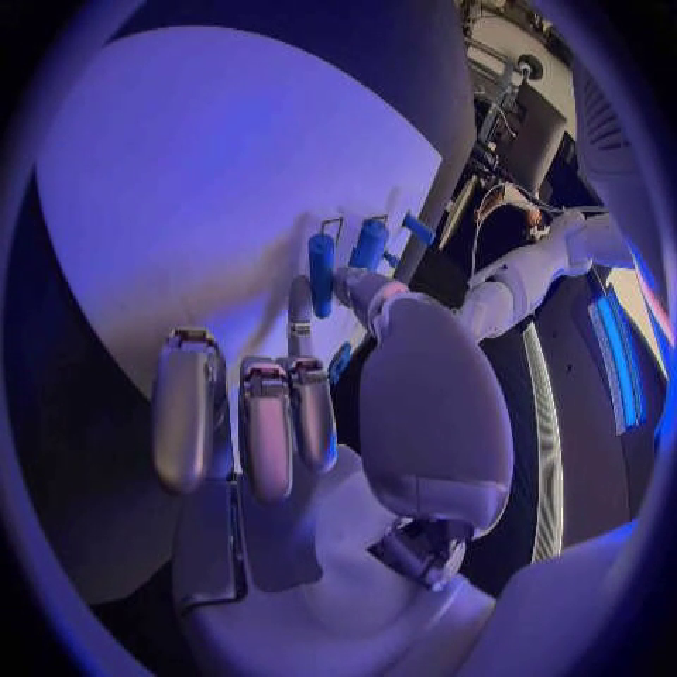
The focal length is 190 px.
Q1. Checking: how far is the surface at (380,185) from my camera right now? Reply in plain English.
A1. The surface at (380,185) has a depth from the camera of 0.143 meters.

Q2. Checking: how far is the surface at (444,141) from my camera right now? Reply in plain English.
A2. The surface at (444,141) has a depth from the camera of 0.203 meters.

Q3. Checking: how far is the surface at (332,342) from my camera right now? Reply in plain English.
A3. The surface at (332,342) has a depth from the camera of 0.276 meters.

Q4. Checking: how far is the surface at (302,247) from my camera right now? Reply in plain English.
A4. The surface at (302,247) has a depth from the camera of 0.116 meters.

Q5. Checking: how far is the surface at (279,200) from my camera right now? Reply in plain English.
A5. The surface at (279,200) has a depth from the camera of 0.084 meters.

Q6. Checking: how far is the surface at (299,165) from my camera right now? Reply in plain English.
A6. The surface at (299,165) has a depth from the camera of 0.079 meters.

